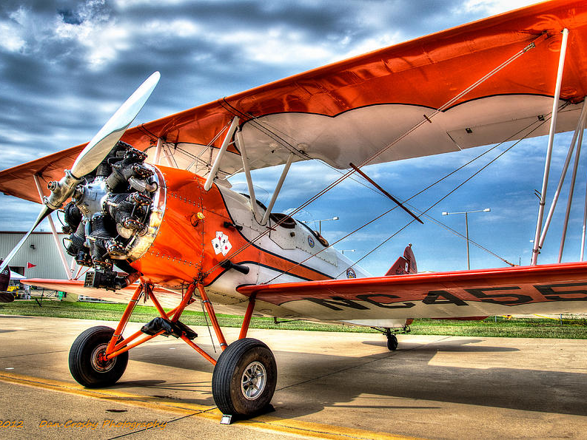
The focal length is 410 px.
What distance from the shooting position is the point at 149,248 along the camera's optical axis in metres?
4.09

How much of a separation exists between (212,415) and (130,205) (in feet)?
6.86

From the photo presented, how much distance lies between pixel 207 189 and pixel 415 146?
317 centimetres

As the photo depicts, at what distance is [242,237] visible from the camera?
200 inches

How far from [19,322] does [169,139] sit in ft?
37.7

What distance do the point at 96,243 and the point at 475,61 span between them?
4097 millimetres

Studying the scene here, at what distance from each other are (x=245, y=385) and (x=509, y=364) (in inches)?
204

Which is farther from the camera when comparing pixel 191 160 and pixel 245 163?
pixel 191 160

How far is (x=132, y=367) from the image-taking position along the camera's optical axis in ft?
20.2

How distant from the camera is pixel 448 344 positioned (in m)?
9.81

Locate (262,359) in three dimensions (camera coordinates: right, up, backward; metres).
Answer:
(-0.30, -1.33, -3.90)

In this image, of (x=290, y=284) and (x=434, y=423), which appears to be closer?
(x=434, y=423)

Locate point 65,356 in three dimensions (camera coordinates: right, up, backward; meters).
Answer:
(-3.80, -2.28, -6.84)

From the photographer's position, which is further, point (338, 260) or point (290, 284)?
point (338, 260)

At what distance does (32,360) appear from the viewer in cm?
634

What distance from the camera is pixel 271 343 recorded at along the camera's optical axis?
10.0 metres

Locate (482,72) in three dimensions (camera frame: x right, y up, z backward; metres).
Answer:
(1.91, 1.50, -4.08)

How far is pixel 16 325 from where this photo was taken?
1246 cm

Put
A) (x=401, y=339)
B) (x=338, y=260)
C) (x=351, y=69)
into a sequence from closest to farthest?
(x=351, y=69), (x=338, y=260), (x=401, y=339)

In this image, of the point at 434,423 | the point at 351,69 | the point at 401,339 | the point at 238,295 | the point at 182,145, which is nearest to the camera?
the point at 434,423

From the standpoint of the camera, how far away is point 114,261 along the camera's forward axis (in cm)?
421

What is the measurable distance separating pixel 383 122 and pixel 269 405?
3519mm

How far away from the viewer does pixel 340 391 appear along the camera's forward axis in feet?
15.6
